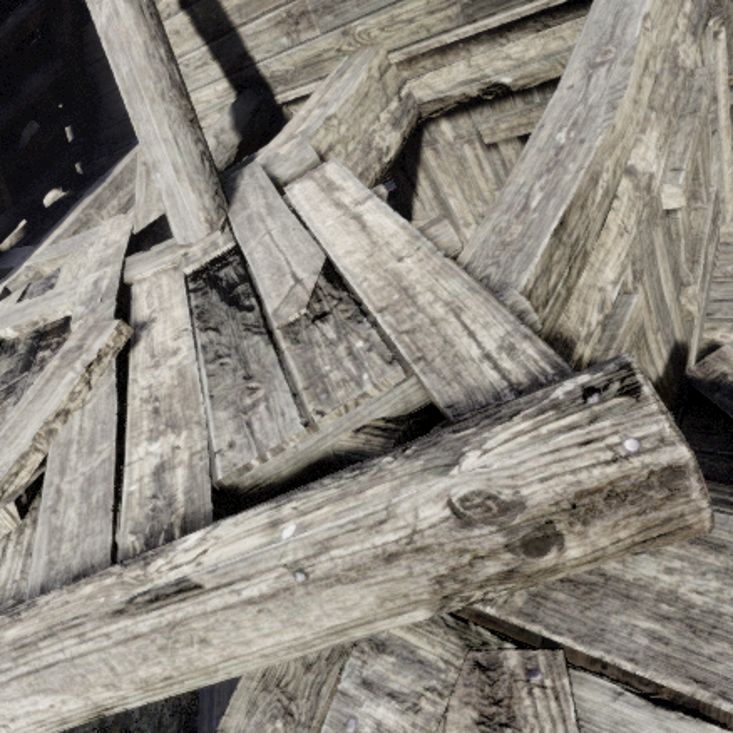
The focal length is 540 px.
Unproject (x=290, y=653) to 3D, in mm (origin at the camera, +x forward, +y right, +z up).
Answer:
(1342, -202, -762)

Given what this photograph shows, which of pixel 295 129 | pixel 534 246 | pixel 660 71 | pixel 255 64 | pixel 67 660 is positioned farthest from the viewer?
pixel 255 64

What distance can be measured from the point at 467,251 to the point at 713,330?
396 centimetres

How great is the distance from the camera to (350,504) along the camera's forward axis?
130cm

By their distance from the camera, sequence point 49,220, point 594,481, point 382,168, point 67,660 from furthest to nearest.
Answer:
point 49,220 > point 382,168 > point 67,660 > point 594,481

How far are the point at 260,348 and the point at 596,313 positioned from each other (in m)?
1.66

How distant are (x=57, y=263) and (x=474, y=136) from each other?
15.6ft

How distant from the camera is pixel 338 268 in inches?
104

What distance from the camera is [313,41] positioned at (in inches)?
227

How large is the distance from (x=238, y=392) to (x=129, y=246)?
2.75 m

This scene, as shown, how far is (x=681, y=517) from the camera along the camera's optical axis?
3.58 feet

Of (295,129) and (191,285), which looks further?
(295,129)

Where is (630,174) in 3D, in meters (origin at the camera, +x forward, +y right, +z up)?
(3.18, 1.51, 1.07)

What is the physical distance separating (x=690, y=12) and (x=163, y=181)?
3840mm

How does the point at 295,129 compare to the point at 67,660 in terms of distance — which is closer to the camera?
the point at 67,660

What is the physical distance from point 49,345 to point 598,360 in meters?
3.54

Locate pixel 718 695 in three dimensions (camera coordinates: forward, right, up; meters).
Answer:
(1.12, 0.79, -0.74)

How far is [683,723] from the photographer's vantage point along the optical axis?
44.3 inches

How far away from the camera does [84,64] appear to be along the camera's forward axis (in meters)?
7.53

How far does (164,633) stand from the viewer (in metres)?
1.35

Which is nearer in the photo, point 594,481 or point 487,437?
point 594,481

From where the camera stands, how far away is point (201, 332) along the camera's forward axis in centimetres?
280

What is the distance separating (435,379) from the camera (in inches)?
69.6
